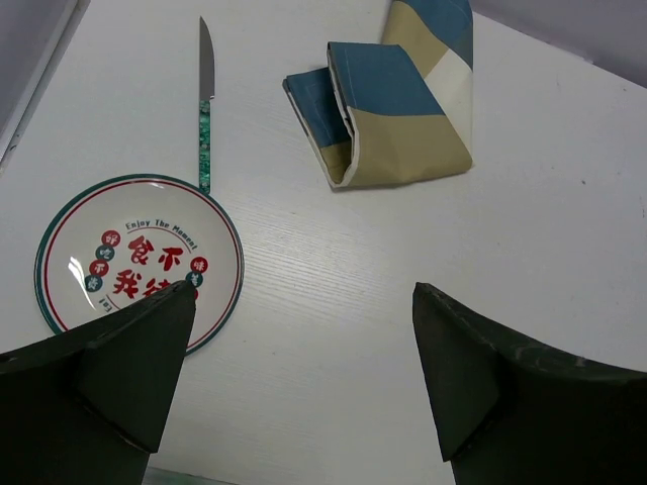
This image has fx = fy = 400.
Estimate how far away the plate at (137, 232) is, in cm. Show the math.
Actual size ≈ 20.1 cm
Opposite edges: (40, 243), (242, 274)
Size in pixels = √((242 - 40)² + (274 - 243)²) = 204 px
Distance = focal length × actual size / size in pixels = 400 × 20.1 / 204 = 39.4 cm
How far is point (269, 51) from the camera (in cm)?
50.9
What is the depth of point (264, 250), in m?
0.454
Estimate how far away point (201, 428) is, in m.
0.402
